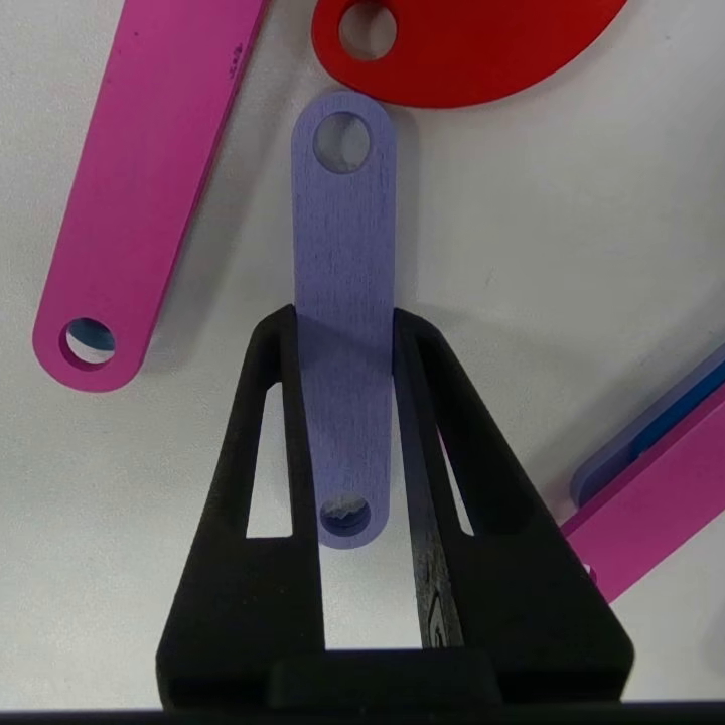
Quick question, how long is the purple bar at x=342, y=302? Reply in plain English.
It comes to about 9 cm.
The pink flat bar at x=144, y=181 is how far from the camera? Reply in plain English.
Somewhere near 11 cm.
